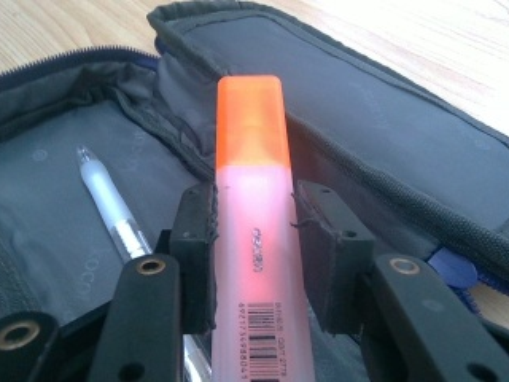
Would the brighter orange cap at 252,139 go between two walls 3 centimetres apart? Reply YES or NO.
YES
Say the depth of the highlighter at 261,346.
The highlighter at 261,346 sits about 7 centimetres away.
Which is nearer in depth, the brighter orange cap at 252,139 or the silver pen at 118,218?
The brighter orange cap is nearer the lens.
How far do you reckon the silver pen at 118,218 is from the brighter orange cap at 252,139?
~8 centimetres
